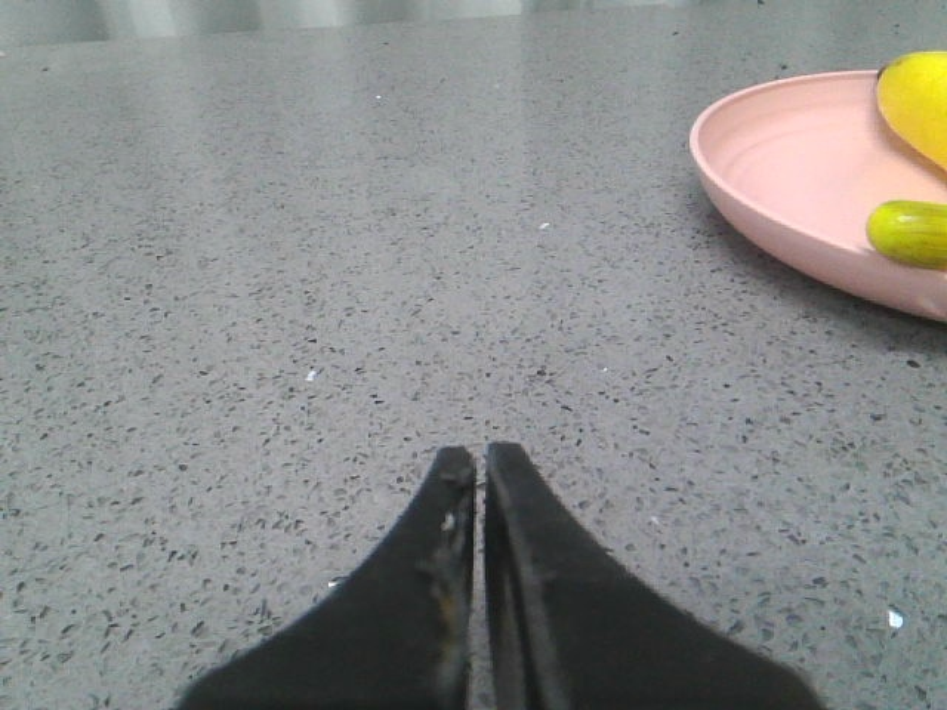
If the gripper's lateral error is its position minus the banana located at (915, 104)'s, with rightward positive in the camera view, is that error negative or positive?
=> negative
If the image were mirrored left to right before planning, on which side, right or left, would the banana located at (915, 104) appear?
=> left
